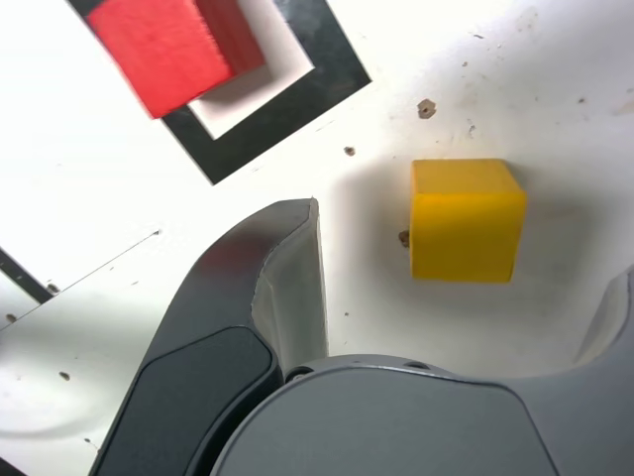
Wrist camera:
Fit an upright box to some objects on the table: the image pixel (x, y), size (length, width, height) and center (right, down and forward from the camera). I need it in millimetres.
- yellow cube: [467, 218], [38, 36, 49], [59, -11, 163] mm

